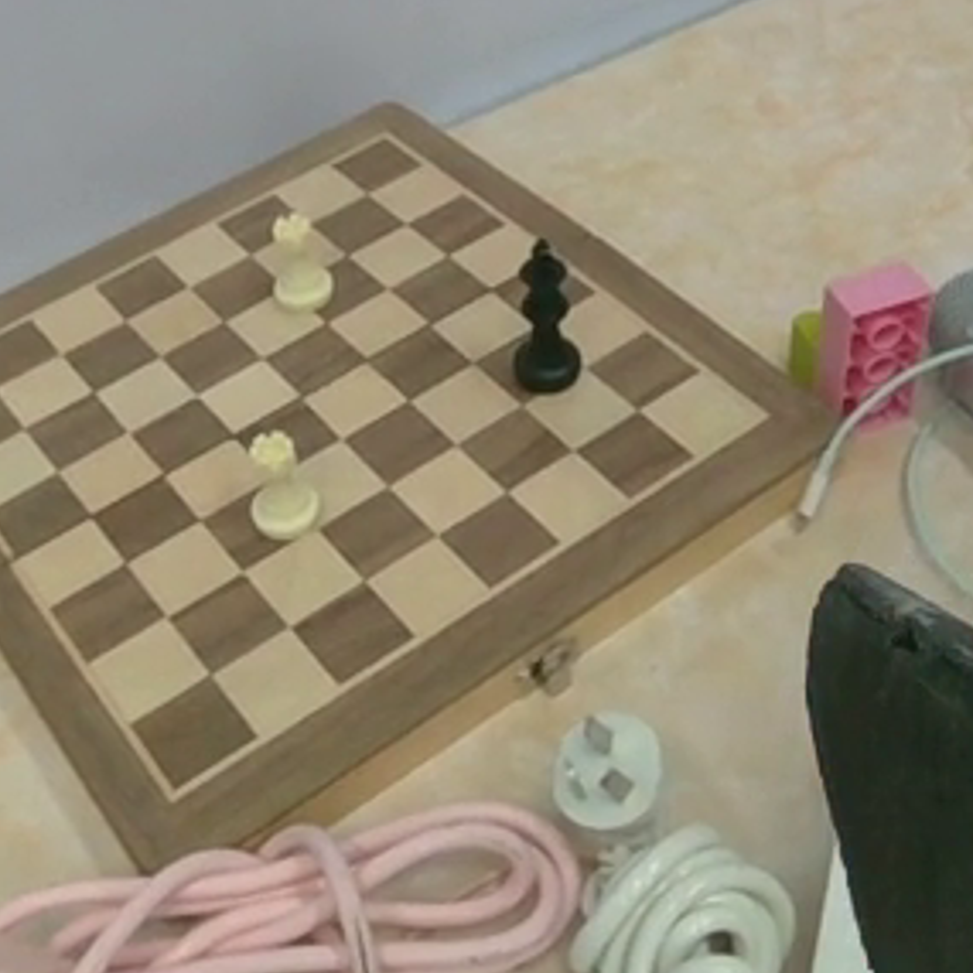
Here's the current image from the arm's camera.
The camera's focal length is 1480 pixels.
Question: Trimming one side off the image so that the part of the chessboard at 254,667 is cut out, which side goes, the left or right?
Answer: Left

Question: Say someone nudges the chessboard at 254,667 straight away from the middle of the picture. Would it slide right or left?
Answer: Left

